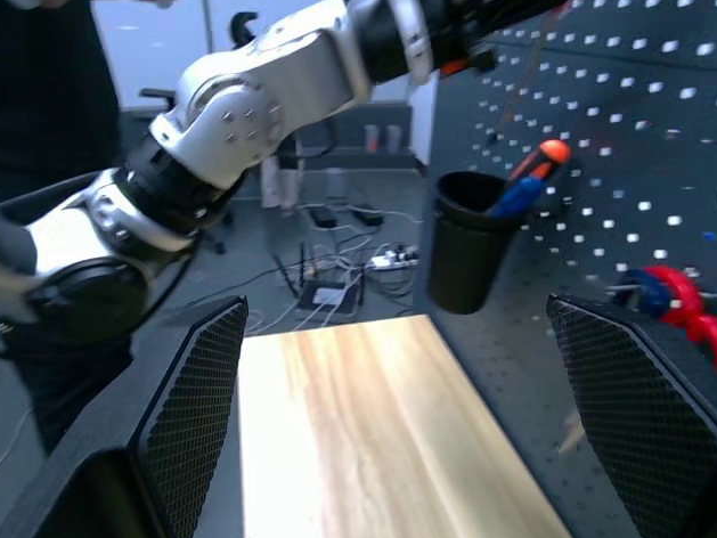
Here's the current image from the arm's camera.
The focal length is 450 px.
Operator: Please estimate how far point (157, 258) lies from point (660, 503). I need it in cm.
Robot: Roughly 25.8 cm in a straight line.
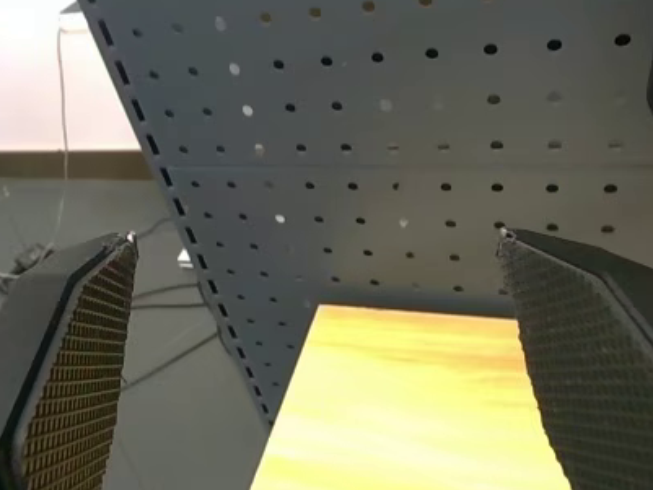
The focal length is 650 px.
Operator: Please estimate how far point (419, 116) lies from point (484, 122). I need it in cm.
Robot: Roughly 3.0 cm in a straight line.
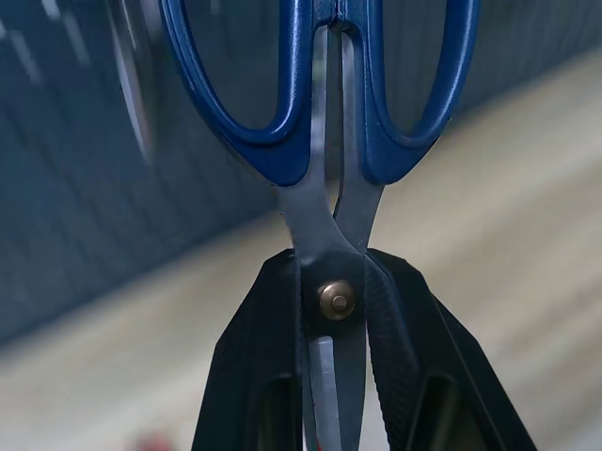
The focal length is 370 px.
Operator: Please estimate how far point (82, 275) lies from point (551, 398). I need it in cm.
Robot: Roughly 32.6 cm in a straight line.
